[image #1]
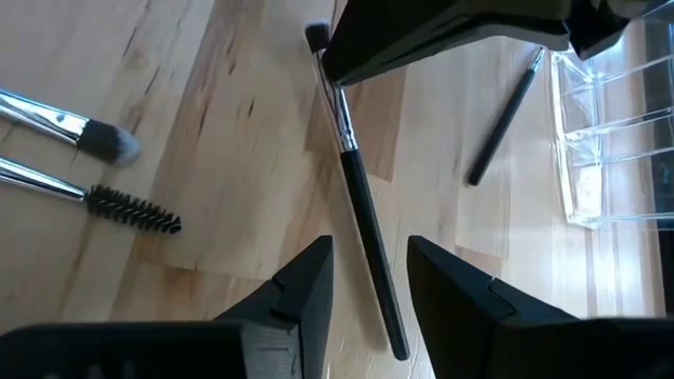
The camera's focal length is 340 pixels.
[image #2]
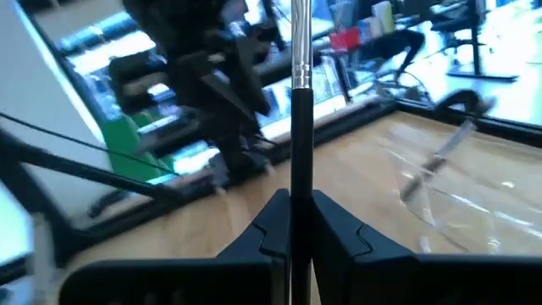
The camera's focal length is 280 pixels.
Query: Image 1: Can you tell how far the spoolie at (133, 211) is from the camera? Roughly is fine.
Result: That's 94 millimeters.
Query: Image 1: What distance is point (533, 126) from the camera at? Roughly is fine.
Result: It's 225 millimeters away.
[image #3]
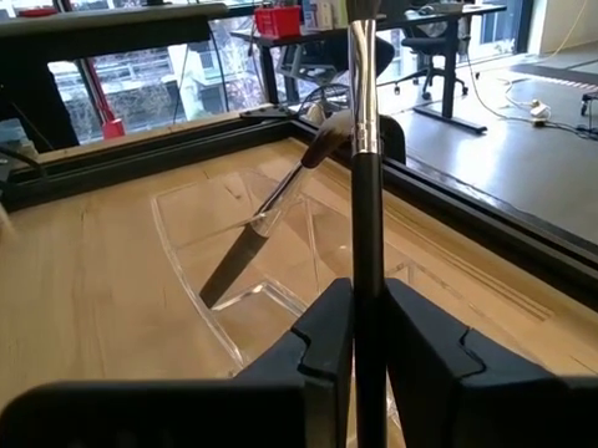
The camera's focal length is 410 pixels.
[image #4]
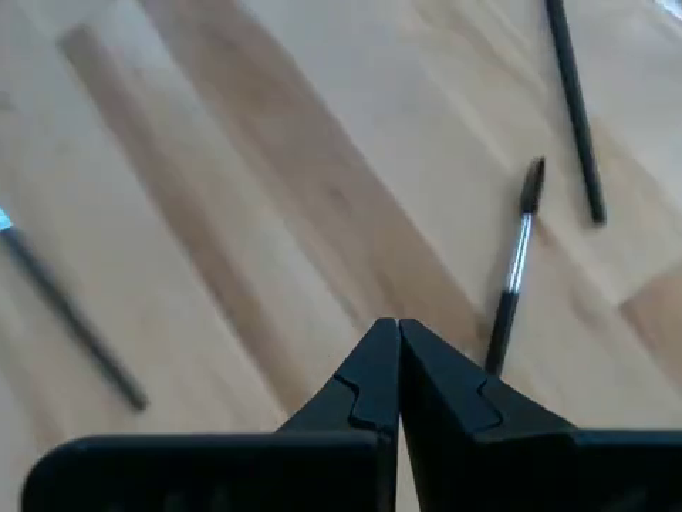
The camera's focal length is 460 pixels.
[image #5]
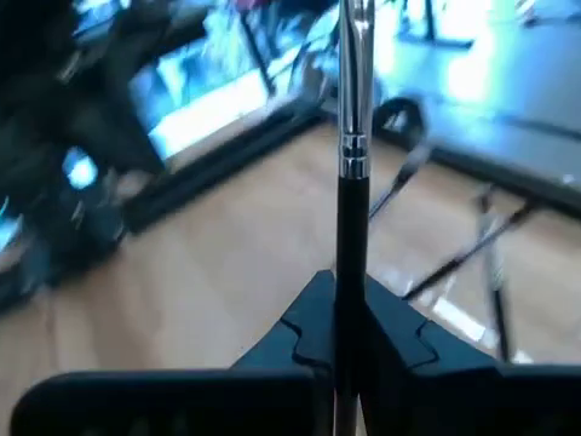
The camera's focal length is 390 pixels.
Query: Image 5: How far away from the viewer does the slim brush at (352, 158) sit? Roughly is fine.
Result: 75 millimeters or so.
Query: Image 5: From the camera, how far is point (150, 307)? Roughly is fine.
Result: It's 389 millimeters away.
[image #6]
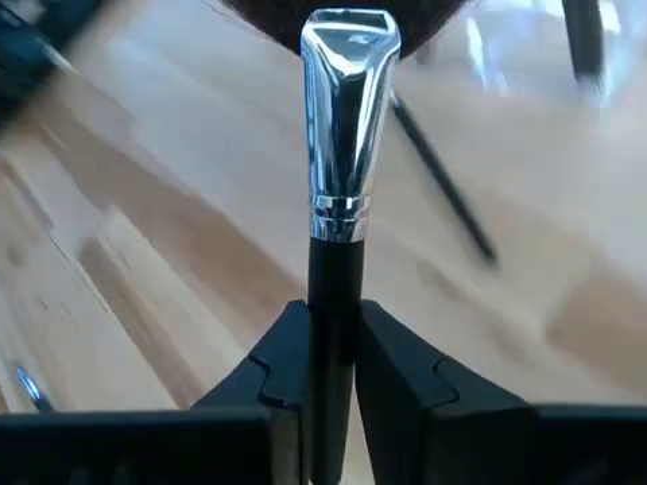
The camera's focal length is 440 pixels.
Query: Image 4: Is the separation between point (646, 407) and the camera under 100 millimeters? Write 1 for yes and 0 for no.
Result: 0
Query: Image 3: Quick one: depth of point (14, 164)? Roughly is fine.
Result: It's roughly 443 millimeters from the lens.
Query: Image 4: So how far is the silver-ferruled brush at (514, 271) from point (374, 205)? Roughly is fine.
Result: That's roughly 63 millimeters.
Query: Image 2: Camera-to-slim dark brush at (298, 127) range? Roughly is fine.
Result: The camera is 94 millimeters from the slim dark brush at (298, 127).
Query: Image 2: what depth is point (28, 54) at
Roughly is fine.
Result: Looks like 2519 millimeters.
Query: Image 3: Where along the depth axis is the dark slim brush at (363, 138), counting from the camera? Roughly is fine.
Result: I'd estimate 100 millimeters.
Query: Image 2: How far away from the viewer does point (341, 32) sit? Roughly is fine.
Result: Looks like 2145 millimeters.
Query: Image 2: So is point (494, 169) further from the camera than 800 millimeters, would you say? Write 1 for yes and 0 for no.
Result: 0
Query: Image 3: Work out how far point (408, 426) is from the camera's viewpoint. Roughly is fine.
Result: Its depth is about 81 millimeters.
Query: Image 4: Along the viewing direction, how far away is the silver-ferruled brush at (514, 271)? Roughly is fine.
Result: 182 millimeters or so.
